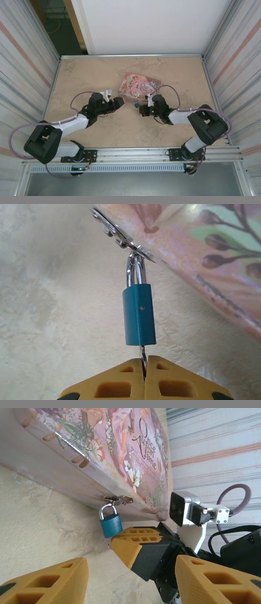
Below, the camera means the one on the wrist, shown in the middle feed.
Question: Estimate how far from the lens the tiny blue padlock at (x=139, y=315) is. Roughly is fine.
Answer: Estimated at 0.08 m.

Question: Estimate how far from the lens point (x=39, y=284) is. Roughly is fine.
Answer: Estimated at 0.27 m.

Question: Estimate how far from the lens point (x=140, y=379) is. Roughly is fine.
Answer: Estimated at 0.07 m.

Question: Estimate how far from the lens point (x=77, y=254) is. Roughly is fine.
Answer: Estimated at 0.23 m.

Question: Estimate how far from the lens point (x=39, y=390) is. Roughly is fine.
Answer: Estimated at 0.21 m.

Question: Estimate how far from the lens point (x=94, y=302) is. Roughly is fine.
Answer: Estimated at 0.19 m.

